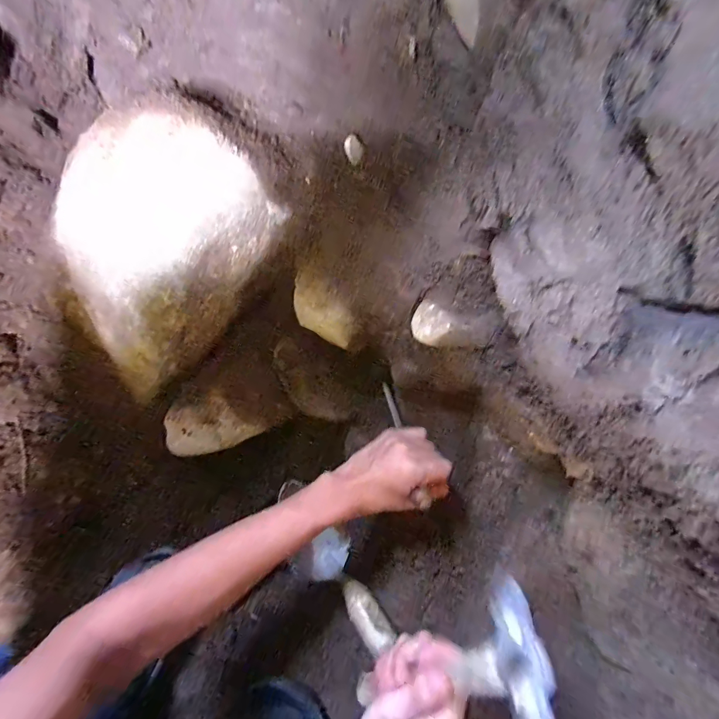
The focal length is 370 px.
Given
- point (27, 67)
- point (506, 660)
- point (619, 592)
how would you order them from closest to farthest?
point (506, 660) → point (619, 592) → point (27, 67)

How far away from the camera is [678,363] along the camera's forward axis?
0.615ft

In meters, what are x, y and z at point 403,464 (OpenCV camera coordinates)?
(0.044, 0.105, 0.371)

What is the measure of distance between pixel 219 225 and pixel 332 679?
1.775ft

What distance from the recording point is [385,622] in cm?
43.3

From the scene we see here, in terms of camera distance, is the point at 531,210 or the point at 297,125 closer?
the point at 531,210

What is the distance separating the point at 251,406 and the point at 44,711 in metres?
0.321

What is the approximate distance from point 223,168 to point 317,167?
0.125 m

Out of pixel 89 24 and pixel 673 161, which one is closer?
pixel 673 161

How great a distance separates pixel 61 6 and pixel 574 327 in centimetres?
56.6

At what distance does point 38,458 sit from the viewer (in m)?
0.470

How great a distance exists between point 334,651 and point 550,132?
575 millimetres

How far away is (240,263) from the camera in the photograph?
0.433 meters

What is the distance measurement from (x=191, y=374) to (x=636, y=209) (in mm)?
471

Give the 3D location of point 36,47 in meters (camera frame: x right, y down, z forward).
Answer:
(-0.331, -0.319, 0.378)

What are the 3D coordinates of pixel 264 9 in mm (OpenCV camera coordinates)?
(-98, -362, 382)

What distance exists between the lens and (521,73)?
0.225 meters

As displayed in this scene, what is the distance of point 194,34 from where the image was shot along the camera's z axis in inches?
16.11

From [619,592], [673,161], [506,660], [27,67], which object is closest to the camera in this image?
[673,161]

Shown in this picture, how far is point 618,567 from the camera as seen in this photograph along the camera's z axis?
0.321 metres

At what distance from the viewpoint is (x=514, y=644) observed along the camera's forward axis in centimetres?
22.9

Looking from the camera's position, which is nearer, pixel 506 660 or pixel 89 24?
pixel 506 660

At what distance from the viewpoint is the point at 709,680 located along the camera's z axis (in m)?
0.289
